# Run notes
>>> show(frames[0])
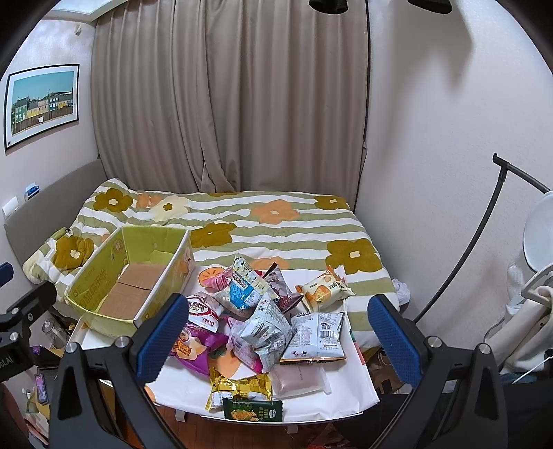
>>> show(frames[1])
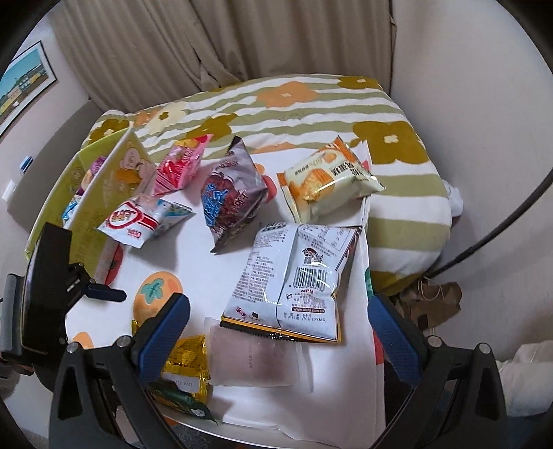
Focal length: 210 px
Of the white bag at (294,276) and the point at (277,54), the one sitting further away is the point at (277,54).
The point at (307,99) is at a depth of 84.7cm.
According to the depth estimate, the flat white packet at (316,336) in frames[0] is 38.4cm from the camera.
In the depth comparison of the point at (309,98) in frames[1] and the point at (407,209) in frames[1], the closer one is the point at (407,209) in frames[1].
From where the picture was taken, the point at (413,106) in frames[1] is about 82.0cm away.
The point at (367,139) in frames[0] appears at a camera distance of 141.1cm.
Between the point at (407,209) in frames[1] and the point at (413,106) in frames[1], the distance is 81.3cm.
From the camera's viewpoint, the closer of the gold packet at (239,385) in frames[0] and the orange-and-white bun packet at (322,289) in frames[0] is the gold packet.
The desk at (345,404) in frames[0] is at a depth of 29.6cm.
